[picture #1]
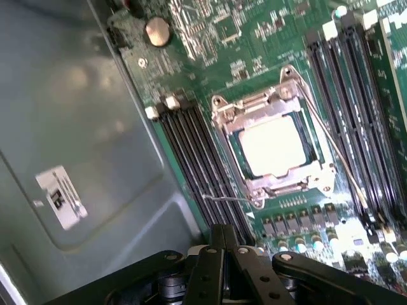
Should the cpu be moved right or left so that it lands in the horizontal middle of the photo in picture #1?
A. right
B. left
B

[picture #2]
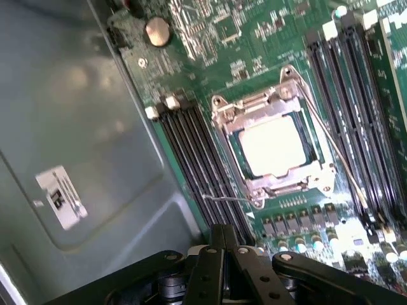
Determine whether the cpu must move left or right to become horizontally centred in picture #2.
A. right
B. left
B

